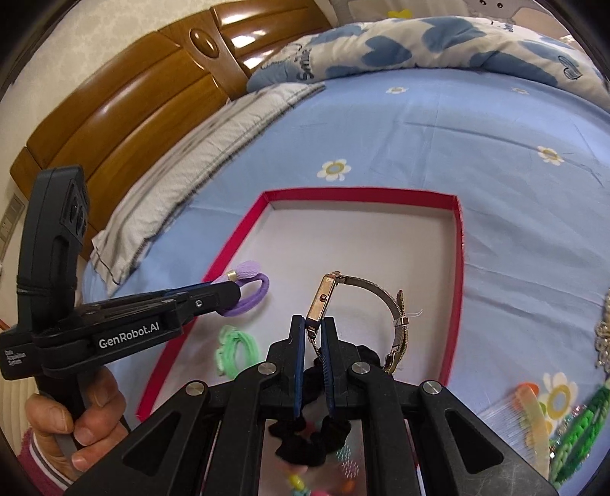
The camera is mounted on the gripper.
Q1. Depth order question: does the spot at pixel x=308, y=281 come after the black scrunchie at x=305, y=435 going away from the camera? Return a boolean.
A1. True

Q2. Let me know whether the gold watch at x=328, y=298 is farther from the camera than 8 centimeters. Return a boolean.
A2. True

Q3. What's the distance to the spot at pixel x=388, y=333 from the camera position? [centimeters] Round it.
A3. 15

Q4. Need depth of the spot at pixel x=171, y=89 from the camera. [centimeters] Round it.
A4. 56

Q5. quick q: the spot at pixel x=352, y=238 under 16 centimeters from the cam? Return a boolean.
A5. False

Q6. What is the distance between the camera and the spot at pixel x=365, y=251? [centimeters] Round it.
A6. 20

